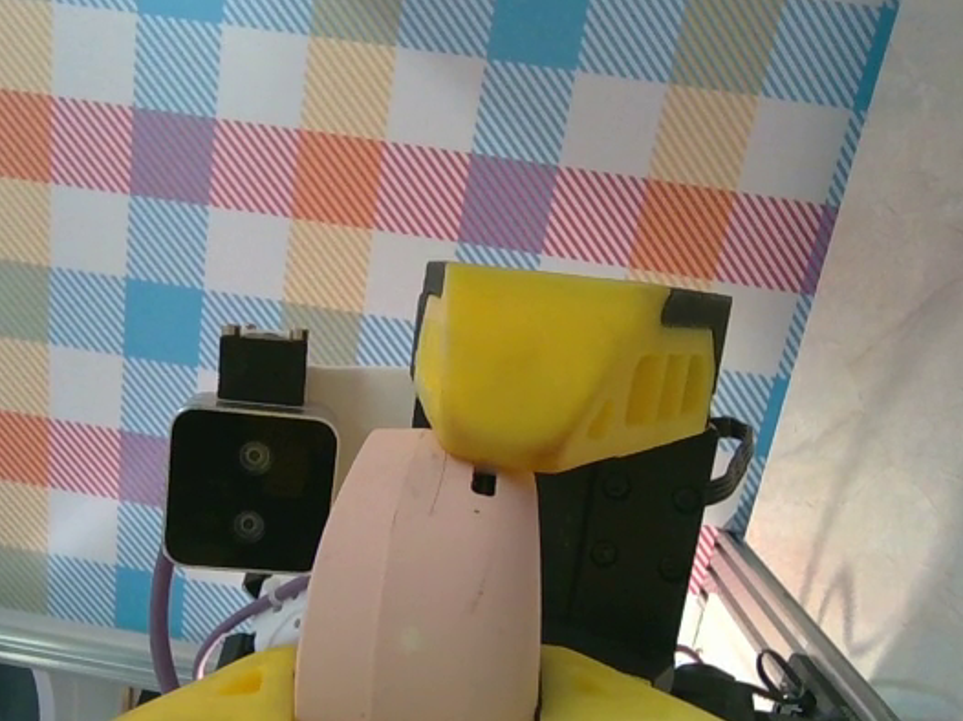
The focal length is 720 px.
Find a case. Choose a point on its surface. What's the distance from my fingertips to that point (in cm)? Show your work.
Where the fingertips would meet: pixel (412, 690), depth ≈ 9.3 cm
Case: pixel (411, 637), depth ≈ 7.6 cm
Ahead = object depth - fingertip depth = 7.6 - 9.3 = -1.7 cm
Right of the fingertips ≈ 0.0 cm
Down from the fingertips ≈ -1.2 cm
Distance = √(ahead² + right² + down²) = √((-1.7)² + 0.0² + (-1.2)²) = 2.1 cm
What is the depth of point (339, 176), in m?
0.733
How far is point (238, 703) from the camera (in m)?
0.075
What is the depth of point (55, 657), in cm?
87.4
